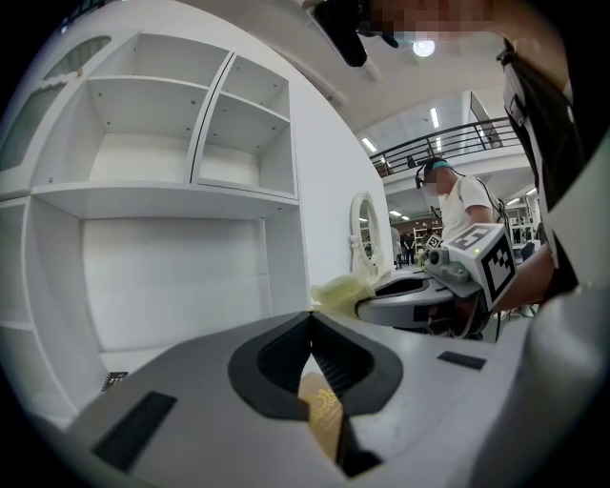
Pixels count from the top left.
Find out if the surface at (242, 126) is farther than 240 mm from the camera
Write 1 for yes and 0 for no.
1
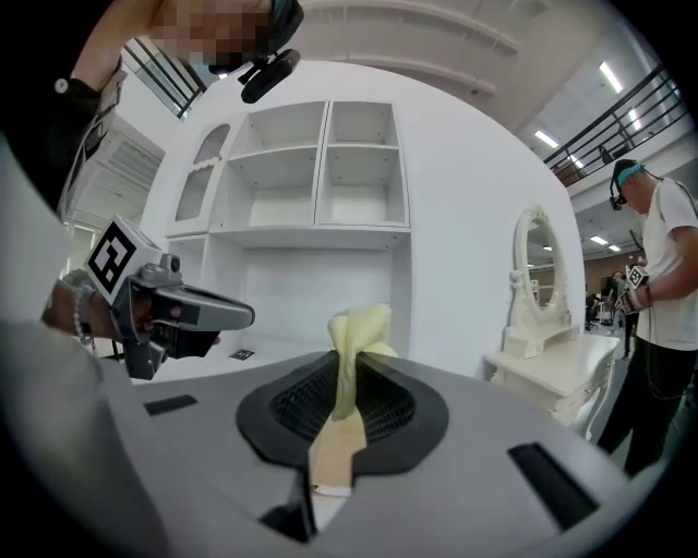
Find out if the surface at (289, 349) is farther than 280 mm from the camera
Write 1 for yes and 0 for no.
1
